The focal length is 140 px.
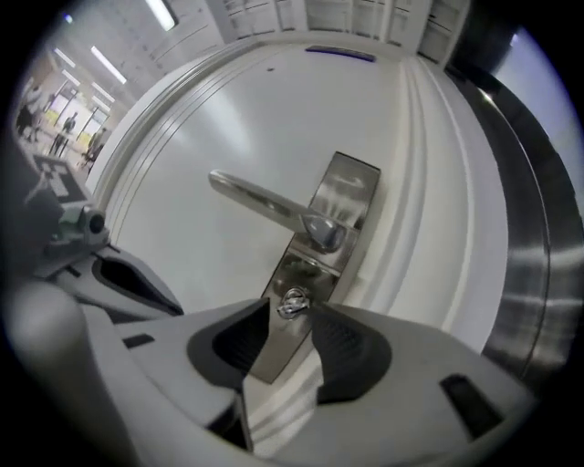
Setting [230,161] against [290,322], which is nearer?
[290,322]

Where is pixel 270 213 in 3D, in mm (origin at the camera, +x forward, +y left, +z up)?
(104, 15, 13)

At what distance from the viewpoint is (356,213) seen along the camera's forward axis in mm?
150

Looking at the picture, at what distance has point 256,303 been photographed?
3.81 inches

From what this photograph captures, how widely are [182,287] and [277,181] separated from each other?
0.692ft

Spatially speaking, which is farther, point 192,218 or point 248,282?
point 192,218

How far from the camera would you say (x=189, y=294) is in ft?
0.534

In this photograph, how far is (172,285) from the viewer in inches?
6.62

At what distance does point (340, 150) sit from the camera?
17.6 cm

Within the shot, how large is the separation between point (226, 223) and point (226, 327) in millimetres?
142

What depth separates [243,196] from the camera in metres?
0.105

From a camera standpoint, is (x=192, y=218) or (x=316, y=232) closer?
(x=316, y=232)

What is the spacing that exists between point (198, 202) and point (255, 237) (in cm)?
11.7

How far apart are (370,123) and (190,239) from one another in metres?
0.351

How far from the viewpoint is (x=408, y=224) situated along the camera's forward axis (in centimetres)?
11.4

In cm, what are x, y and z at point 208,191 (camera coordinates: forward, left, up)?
(19.2, 12.8, 6.1)

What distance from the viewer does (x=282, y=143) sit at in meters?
0.192
